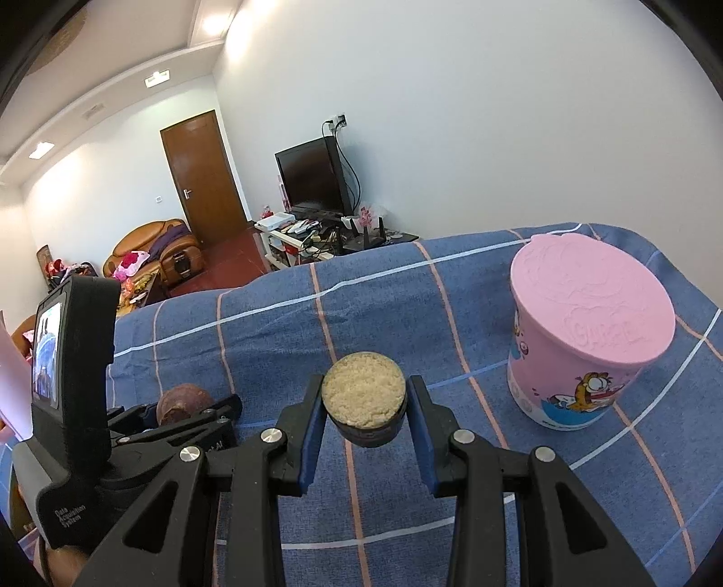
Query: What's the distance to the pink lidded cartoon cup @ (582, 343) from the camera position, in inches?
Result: ~3.4 in
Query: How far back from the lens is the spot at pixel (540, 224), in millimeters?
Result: ~729 mm
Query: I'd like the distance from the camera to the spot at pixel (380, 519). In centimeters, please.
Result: ~11.3 cm
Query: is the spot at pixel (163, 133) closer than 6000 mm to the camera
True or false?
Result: true
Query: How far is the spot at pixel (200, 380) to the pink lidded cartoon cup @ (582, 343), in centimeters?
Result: ~26.4 cm
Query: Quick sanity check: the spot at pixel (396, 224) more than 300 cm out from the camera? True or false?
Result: false
